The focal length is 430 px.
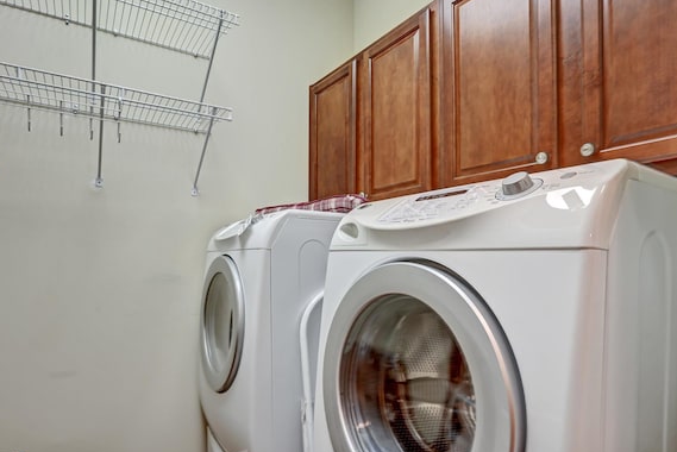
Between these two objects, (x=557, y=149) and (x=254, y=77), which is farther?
(x=254, y=77)

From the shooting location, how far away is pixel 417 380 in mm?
1013

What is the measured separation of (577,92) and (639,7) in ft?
0.70

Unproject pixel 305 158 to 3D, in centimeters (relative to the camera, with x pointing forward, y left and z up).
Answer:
(230, 18, 36)

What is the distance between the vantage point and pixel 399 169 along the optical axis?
165cm

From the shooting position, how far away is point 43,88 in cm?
161

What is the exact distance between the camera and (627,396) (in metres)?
0.70

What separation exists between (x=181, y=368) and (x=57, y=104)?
1.22 meters

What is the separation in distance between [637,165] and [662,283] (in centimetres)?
22

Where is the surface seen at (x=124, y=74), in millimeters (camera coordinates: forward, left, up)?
(1826, 927, 656)

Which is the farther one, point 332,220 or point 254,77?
point 254,77

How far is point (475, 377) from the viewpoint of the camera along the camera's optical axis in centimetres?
75

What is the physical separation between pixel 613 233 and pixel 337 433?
2.45 ft

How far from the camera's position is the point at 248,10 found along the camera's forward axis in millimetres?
2164

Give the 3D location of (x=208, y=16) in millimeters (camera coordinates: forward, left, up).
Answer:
(1746, 535, 866)

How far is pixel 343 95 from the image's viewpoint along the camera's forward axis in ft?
6.65

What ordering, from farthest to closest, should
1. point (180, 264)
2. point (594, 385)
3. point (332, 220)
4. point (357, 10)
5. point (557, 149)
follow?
point (357, 10) > point (180, 264) > point (332, 220) > point (557, 149) > point (594, 385)

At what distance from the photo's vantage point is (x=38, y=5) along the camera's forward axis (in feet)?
5.42

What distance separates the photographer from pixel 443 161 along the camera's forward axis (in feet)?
4.84

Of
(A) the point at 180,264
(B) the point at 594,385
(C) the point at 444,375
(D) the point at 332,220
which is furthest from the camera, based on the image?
(A) the point at 180,264

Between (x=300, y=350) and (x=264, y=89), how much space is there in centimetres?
138

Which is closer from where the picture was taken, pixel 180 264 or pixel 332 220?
pixel 332 220

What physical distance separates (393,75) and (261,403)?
1.31 meters
